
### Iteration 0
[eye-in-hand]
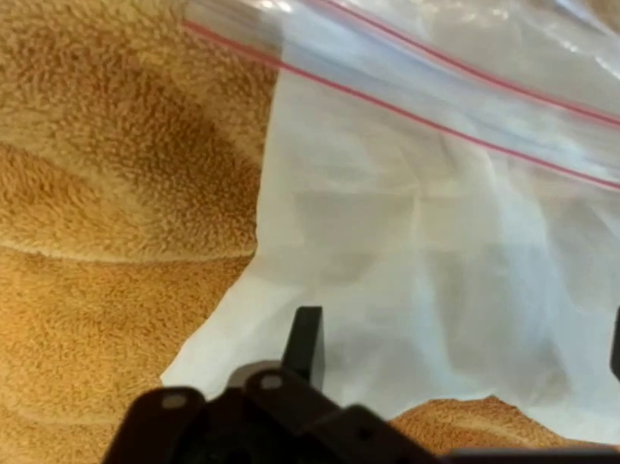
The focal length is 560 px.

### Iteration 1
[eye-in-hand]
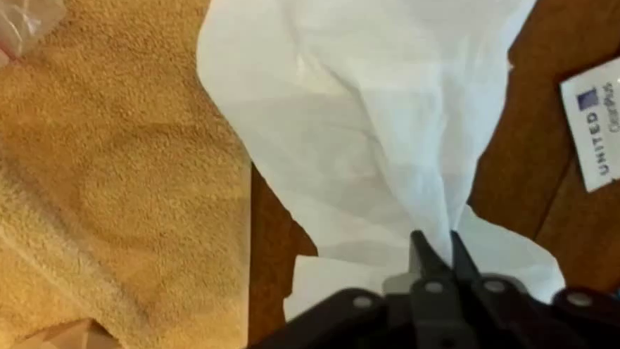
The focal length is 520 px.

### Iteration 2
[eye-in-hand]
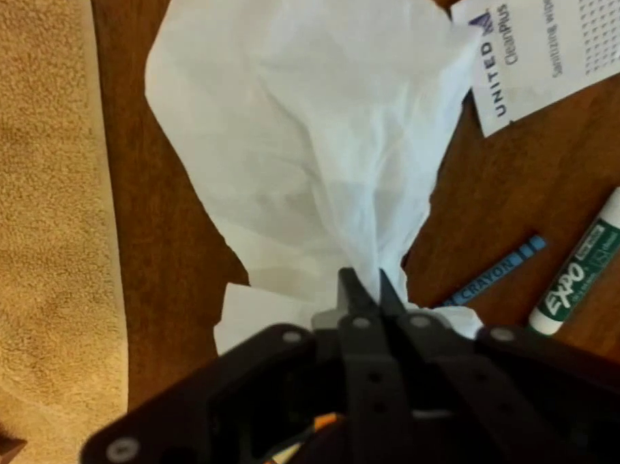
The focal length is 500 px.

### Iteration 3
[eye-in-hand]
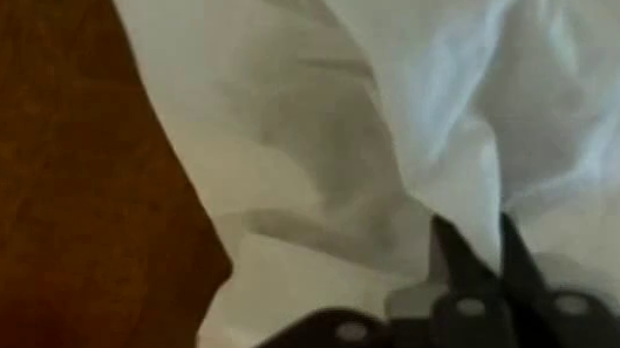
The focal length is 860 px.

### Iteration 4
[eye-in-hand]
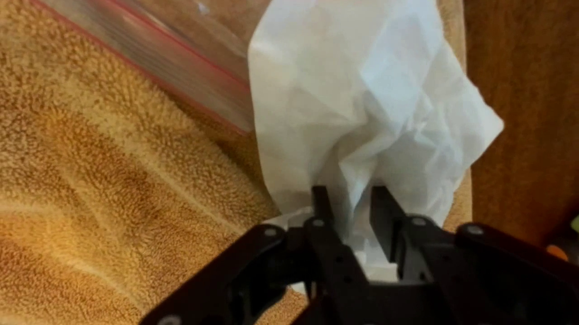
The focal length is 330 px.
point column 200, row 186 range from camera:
16.4 centimetres
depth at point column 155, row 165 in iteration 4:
16.1 centimetres
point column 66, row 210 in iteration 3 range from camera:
19.1 centimetres
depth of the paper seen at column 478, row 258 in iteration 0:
17.3 centimetres
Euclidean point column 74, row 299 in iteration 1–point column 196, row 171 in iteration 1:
10.3 centimetres
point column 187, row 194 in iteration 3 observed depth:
19.1 centimetres
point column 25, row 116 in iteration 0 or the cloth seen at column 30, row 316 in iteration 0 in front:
point column 25, row 116 in iteration 0
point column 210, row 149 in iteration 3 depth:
17.2 centimetres
